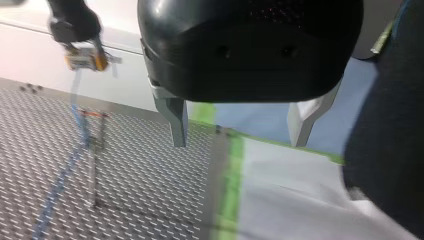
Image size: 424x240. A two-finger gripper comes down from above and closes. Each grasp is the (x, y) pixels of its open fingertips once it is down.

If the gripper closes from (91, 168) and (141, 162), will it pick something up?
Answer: No

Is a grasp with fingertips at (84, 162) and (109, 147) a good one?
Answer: Yes

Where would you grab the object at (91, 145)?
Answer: [[67, 155], [117, 151]]

